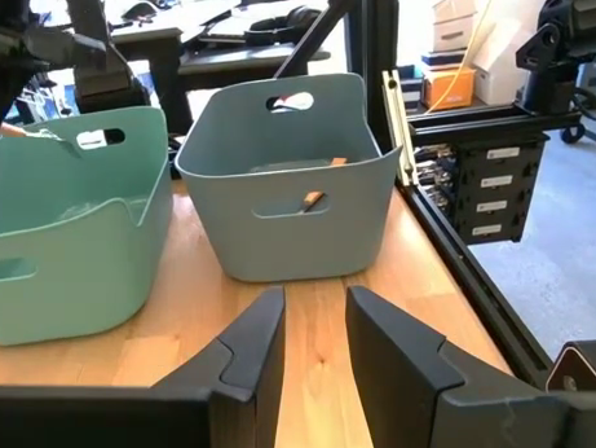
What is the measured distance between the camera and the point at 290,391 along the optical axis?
290mm

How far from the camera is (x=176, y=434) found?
35 millimetres

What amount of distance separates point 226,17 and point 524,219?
0.935 meters

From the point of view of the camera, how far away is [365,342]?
9.0 centimetres

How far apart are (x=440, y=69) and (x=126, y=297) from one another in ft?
10.864

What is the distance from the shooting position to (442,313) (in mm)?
340

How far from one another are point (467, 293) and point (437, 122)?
0.356m

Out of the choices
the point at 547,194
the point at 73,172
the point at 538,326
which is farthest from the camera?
the point at 547,194

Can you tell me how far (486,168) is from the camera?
0.624 meters

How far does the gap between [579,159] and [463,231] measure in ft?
6.845

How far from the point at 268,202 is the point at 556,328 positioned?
1.372 m

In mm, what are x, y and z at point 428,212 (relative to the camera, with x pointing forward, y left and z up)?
(466, -142, 12)

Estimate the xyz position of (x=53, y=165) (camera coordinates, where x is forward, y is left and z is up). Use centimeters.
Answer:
(48.7, 29.4, 7.1)

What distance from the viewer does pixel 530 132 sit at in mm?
604

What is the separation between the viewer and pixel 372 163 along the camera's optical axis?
30.5 centimetres

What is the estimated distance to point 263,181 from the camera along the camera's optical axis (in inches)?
12.15

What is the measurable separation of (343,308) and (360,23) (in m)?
0.375

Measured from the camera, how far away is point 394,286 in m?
0.372

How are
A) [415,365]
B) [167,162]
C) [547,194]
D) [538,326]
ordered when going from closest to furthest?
[415,365]
[167,162]
[538,326]
[547,194]

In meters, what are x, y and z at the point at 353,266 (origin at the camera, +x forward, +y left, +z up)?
(0.374, -0.049, -0.037)

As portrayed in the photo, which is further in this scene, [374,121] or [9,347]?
[374,121]

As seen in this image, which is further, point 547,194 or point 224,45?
point 547,194
